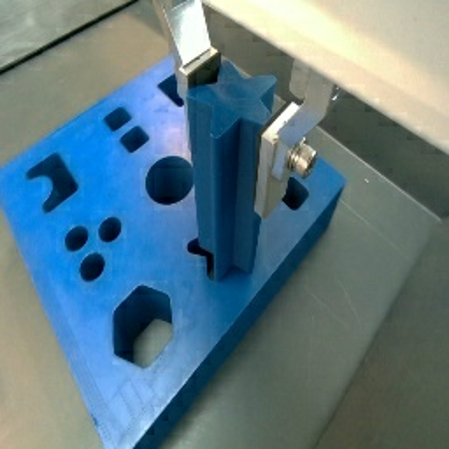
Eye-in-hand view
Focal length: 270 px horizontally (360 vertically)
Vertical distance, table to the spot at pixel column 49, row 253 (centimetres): 5.0
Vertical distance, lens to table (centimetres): 23.0
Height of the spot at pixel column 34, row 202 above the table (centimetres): 4.9
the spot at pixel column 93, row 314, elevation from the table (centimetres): 5.0
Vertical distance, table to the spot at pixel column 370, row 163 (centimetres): 0.0
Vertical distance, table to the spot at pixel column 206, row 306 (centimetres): 5.0
